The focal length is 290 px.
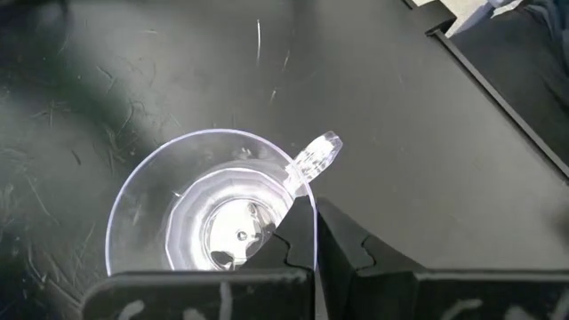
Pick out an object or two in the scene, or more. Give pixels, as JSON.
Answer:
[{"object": "handle", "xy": [316, 160]}, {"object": "clear glass cup", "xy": [209, 204]}]

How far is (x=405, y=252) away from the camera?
202mm

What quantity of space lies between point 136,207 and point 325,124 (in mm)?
152

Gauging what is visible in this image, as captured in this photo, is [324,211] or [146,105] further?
[146,105]

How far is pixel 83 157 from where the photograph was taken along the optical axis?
0.723 feet

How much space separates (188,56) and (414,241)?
236mm

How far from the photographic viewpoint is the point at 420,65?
0.248 m

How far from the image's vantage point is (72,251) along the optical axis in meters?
0.199

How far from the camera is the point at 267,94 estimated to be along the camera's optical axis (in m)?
0.239

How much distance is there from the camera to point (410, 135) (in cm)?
22.9

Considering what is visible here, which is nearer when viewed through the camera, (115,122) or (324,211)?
(324,211)

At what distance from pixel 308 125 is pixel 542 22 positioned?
0.619 metres

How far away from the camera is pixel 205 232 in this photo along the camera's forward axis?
0.456ft

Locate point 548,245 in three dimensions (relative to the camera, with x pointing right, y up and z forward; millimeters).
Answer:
(187, -59, 204)

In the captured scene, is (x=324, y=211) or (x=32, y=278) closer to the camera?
(x=324, y=211)

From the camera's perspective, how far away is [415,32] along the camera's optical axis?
0.849 ft

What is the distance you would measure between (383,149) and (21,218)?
0.273m

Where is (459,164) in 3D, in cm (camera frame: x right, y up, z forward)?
(13.4, -0.2, 22.1)
